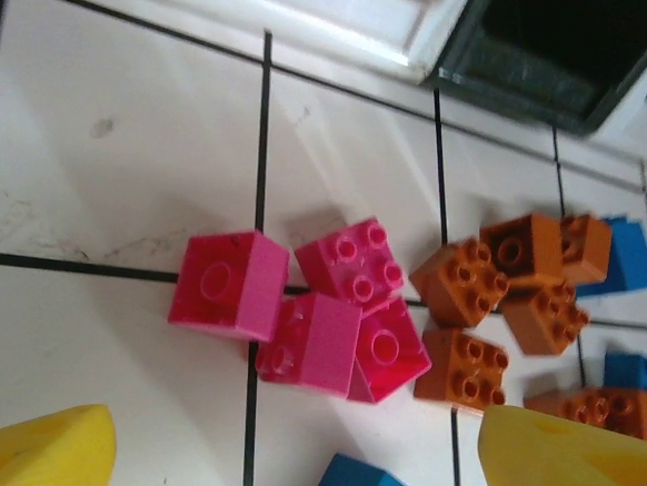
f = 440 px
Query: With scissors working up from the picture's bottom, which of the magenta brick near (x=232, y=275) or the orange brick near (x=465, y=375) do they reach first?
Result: the orange brick
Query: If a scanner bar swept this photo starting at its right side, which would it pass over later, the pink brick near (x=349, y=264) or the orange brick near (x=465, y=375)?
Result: the pink brick
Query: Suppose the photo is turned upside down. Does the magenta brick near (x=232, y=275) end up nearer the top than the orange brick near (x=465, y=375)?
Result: no
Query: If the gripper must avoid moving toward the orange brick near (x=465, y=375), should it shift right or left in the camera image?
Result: left
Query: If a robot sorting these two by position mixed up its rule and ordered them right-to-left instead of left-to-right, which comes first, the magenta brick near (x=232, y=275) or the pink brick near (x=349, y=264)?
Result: the pink brick
